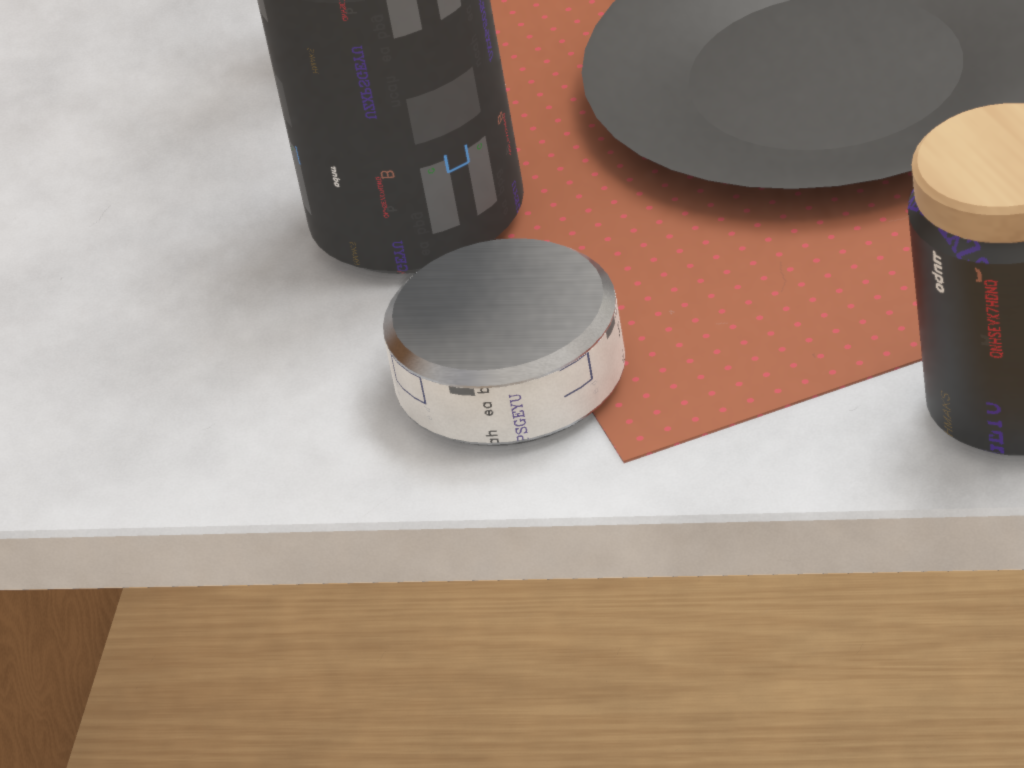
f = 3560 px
Camera distance of the can seen at [504, 342], in meters? 1.26 m
Distance of the can seen at [504, 342] relative to the surface at [838, 441], in meters? 0.12 m
depth from camera for the surface at [512, 98]
(Unit: meters) 1.44 m
How far is the surface at [238, 297] from where the picture was taken, in meters? 1.37 m
Which is the closer of the two, the surface at [481, 247] or the surface at [830, 695]? the surface at [481, 247]
distance from the surface at [830, 695] to the surface at [481, 247], in meters? 1.01 m
Find the distance between the surface at [838, 441] and the camera. (Unit: meters) 1.25 m
Report the depth value at the surface at [175, 455]. (Unit: meters) 1.30 m
